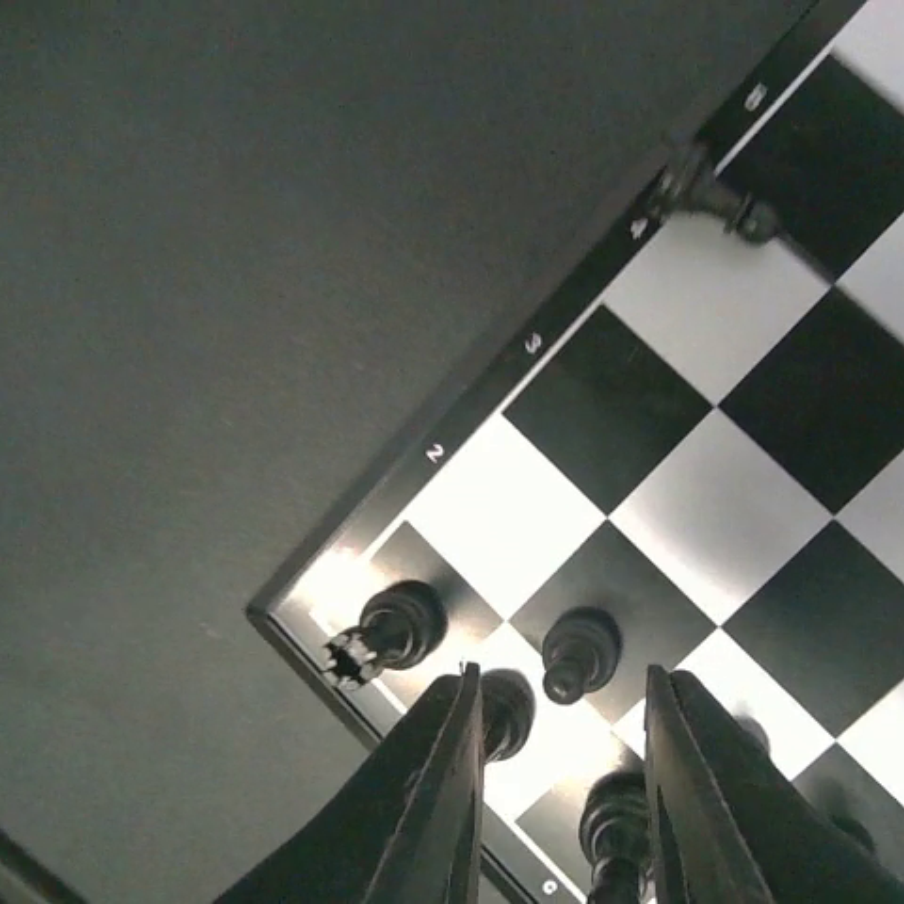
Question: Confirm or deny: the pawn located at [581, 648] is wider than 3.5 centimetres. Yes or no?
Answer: No

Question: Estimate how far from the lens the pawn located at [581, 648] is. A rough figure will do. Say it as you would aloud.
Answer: Fifteen centimetres

